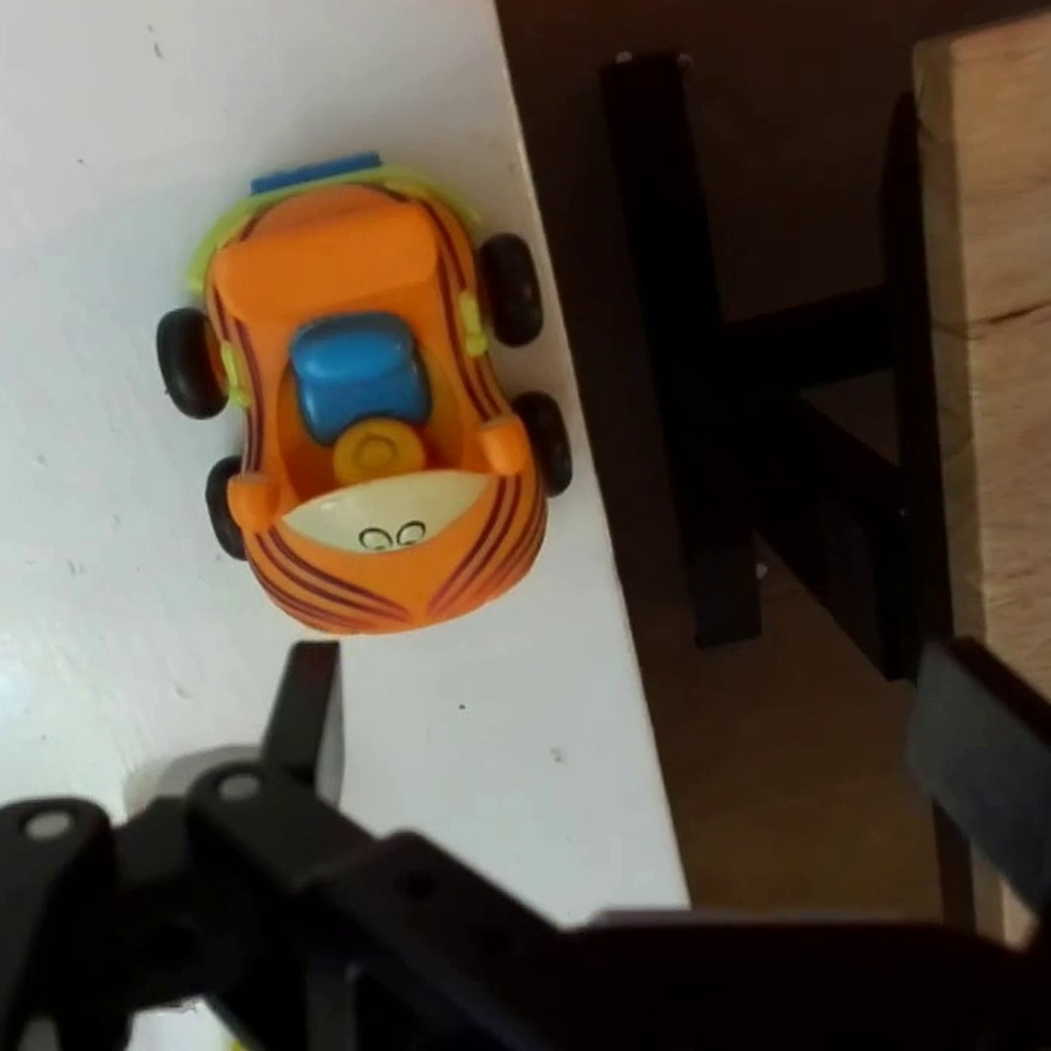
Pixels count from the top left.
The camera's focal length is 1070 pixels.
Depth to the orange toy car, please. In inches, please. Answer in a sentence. The depth is 9.5 in.
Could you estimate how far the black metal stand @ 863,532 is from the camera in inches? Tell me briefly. Looks like 23.0 in.
